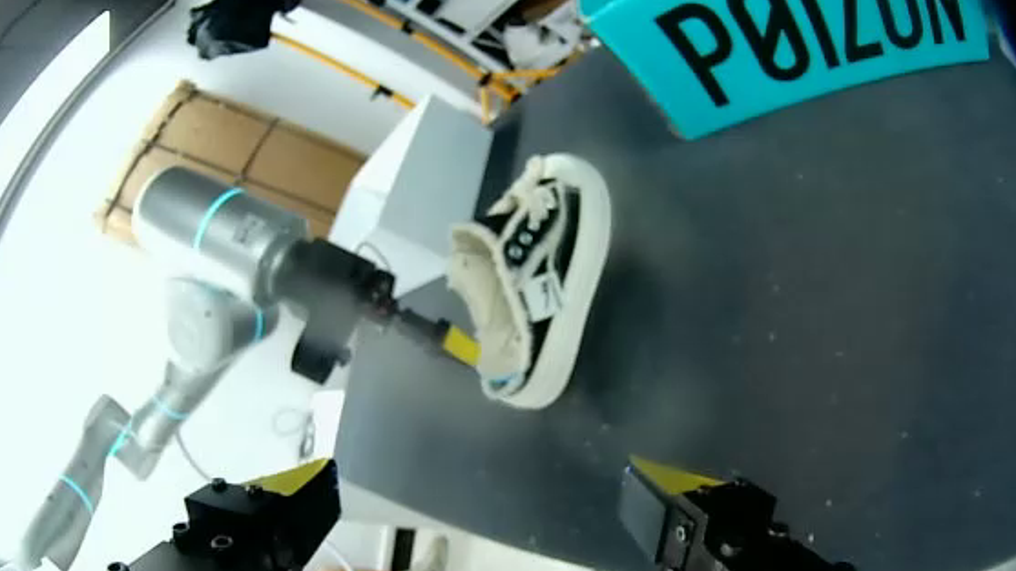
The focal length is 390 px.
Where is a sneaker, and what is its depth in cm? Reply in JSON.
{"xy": [524, 272], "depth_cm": 31.3}
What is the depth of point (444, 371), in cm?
50.2
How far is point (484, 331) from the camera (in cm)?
34.7
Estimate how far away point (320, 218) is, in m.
1.53
